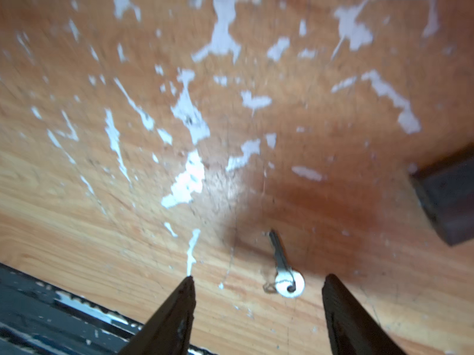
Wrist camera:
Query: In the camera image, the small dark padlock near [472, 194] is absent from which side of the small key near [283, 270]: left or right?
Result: left
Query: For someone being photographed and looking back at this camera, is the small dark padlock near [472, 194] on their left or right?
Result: left
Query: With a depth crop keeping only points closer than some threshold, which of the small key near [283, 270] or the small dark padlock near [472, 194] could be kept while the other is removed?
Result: the small dark padlock
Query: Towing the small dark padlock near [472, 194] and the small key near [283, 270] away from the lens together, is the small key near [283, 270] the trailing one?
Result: no
